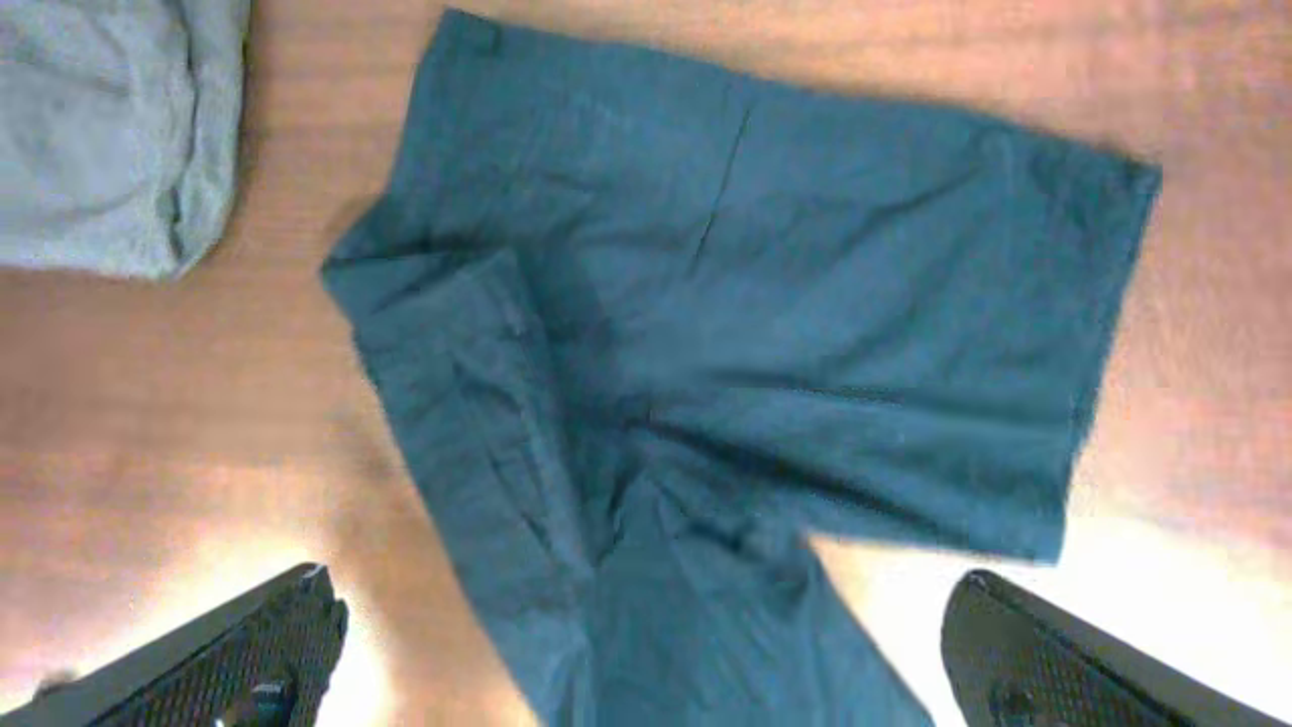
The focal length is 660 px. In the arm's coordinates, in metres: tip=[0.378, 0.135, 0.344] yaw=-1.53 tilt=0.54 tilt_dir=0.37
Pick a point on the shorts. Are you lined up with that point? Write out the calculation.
Shorts: at (747, 364)
Going straight down, the gripper lands at: (743, 457)
Error right in the picture ≈ 0.004 m
Error up in the picture ≈ 0.063 m
Picture right, in the arm's axes = (cos(yaw), sin(yaw)) = (cos(-1.53), sin(-1.53)) = (0.041, -0.999)
Picture up, in the arm's axes = (-sin(yaw), cos(yaw)) = (0.999, 0.041)
Move = error right · picture right + error up · picture up = 0.004 · (0.041, -0.999) + 0.063 · (0.999, 0.041) = (0.063, -0.001) m
Target = tip + move = (0.378, 0.135) + (0.063, -0.001) = (0.441, 0.134) m
Length of the move = √(0.063² + (-0.001)²) = 0.063 m
Lined up (within 0.02 m)? 0.063 ≥ 0.02, so no
